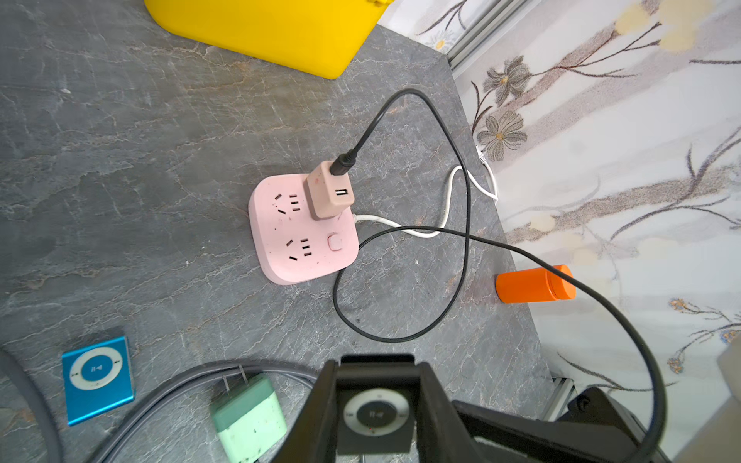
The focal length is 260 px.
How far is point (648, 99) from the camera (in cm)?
43.3
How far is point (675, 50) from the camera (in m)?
0.404
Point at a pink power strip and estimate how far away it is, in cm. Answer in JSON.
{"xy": [303, 232], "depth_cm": 24.9}
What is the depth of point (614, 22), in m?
0.449
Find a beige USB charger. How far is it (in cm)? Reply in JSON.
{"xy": [330, 192], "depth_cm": 22.5}
